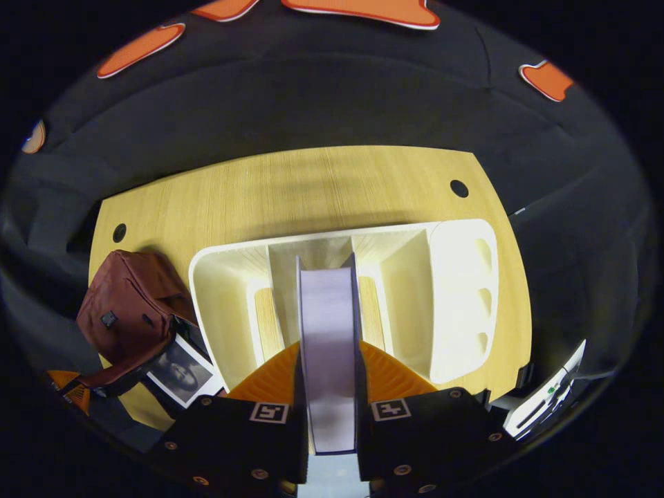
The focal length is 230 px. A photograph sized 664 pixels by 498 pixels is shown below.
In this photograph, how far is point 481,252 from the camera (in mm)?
223

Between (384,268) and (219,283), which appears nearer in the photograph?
(219,283)

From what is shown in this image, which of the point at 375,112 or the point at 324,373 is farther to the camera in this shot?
the point at 375,112

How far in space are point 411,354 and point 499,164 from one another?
1.983 ft

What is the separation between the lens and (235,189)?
40.9 centimetres

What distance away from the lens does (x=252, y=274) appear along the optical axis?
0.304 m

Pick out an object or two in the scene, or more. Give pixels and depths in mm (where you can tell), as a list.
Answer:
- schoolbag (129, 304)
- bookshelf (223, 277): 253 mm

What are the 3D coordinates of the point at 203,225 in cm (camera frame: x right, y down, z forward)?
(-24.9, -5.3, 38.0)

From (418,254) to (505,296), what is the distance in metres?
0.348

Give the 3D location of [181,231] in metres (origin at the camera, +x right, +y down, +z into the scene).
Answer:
(-0.303, -0.043, 0.374)

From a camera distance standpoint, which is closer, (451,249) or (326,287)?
(326,287)

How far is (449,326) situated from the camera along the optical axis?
21.2cm

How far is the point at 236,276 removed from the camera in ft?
0.957

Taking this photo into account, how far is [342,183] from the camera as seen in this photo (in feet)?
1.396

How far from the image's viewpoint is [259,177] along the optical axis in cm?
42.1

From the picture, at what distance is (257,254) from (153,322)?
23.5 cm

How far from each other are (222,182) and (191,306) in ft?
0.953

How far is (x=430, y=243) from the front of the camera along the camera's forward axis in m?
0.214
